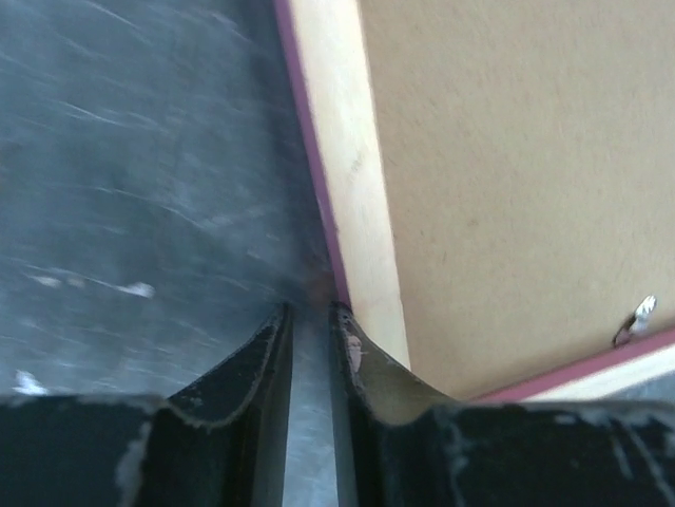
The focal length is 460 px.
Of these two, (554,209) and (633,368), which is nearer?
(554,209)

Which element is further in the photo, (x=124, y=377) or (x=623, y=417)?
(x=124, y=377)

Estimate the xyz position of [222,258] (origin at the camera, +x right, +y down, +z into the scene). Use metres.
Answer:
(-0.035, 0.001, 0.136)

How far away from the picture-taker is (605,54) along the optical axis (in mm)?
141

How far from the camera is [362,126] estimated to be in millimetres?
125

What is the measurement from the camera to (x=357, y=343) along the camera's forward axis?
0.342 feet

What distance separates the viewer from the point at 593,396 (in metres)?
0.195

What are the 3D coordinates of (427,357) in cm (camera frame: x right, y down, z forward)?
(3.3, 3.8, 17.0)

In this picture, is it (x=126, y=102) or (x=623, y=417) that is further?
(x=126, y=102)

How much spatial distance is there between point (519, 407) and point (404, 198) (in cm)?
11.1

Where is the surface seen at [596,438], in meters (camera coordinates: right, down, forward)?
(0.018, 0.013, 0.032)

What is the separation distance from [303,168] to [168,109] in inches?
1.55

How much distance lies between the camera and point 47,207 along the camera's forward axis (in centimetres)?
11.6

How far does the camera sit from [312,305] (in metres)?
0.152

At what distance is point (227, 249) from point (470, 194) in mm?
79

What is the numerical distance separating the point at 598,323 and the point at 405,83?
13.0cm

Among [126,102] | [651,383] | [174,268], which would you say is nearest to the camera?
[126,102]

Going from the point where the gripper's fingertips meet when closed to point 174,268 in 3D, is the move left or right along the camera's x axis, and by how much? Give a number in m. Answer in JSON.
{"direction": "left", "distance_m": 0.039}

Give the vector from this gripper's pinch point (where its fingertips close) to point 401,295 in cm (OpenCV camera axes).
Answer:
(3.1, -0.5, 0.6)

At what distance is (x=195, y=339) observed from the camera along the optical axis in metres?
0.146

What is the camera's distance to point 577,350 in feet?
0.629

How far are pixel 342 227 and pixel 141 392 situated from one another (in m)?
0.087

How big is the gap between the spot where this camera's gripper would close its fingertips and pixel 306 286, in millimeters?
8

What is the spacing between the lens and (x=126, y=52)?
0.107 metres

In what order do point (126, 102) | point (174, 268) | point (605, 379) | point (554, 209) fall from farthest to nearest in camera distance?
point (605, 379) → point (554, 209) → point (174, 268) → point (126, 102)

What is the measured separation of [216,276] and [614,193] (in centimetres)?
14.0

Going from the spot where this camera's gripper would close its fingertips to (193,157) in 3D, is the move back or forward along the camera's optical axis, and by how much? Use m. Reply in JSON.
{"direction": "back", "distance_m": 0.027}
